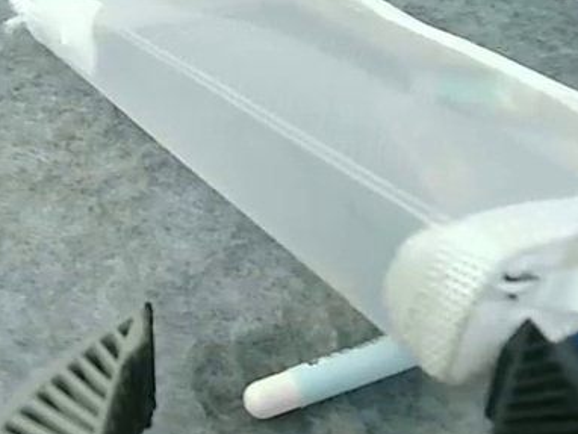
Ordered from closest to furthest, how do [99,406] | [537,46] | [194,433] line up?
1. [99,406]
2. [194,433]
3. [537,46]

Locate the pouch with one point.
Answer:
(350, 153)

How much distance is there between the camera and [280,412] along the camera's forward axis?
191 millimetres

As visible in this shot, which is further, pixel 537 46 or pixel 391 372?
pixel 537 46

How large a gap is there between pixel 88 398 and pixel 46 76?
184 mm

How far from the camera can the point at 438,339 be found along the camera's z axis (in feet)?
0.41

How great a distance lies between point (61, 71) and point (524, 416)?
214 mm

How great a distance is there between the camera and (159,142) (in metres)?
0.23

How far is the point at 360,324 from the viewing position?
0.688ft

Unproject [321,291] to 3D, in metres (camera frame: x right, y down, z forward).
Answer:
(0.010, 0.023, 0.214)

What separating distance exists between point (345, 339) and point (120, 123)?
11.1 cm

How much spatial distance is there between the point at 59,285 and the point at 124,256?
0.02 m

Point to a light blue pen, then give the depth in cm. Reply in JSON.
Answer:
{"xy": [329, 378], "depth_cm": 19.6}

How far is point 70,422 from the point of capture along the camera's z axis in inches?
3.75

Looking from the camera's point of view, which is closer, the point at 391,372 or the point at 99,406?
the point at 99,406

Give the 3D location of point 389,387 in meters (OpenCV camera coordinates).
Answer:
(0.029, 0.050, 0.200)

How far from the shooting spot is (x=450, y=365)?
0.13 meters

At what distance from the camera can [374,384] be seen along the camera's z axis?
0.20 m

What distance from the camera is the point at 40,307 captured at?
0.20 metres
